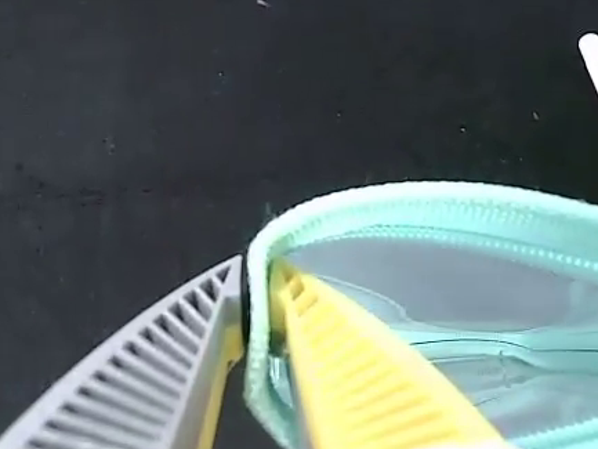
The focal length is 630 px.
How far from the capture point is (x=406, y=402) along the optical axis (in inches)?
3.48

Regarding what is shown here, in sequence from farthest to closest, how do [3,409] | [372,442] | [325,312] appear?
[3,409]
[325,312]
[372,442]

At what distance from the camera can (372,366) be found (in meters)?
0.096

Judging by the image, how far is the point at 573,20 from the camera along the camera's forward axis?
0.297 meters

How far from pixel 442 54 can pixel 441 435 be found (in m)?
0.246

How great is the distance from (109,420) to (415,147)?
231 mm

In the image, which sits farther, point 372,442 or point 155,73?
point 155,73

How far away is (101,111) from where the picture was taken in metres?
0.299

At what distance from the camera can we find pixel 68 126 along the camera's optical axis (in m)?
0.299

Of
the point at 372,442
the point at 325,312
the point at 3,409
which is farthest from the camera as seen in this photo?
the point at 3,409

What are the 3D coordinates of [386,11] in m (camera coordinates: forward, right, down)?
(0.300, 0.042, -0.103)

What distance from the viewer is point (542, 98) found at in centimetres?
29.4

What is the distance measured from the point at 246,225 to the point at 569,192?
14.9cm

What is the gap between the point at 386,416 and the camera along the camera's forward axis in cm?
8.7

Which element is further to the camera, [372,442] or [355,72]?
[355,72]

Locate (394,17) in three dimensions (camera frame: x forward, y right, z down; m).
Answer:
(0.299, 0.046, -0.100)

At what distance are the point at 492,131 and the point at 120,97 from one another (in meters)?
0.178

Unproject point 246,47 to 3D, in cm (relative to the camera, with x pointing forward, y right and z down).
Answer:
(30.0, -2.6, -8.6)

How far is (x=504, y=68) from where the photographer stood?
0.970ft

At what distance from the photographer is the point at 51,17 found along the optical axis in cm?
30.4

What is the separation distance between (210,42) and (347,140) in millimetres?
83

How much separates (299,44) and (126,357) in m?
0.231

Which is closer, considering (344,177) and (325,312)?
(325,312)
